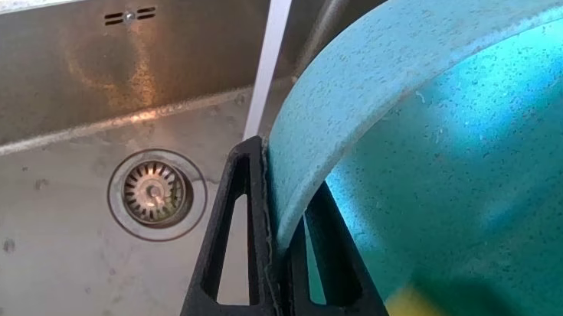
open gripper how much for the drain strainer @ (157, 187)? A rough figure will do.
11 cm.
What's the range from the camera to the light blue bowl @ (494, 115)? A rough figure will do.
14 cm.
